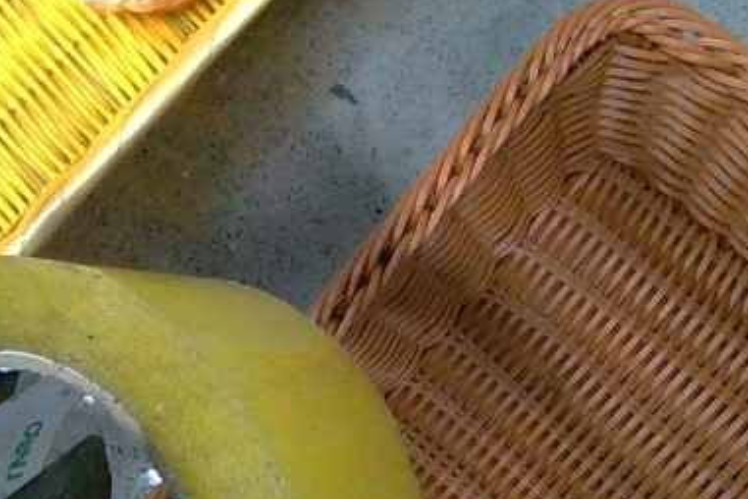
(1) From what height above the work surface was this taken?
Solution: About 30.8 cm.
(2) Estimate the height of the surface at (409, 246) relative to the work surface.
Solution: About 6.3 cm.
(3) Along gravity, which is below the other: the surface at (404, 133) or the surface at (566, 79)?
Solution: The surface at (404, 133).
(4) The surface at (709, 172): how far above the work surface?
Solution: About 3.0 cm.
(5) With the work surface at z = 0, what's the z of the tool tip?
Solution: About 20.5 cm.
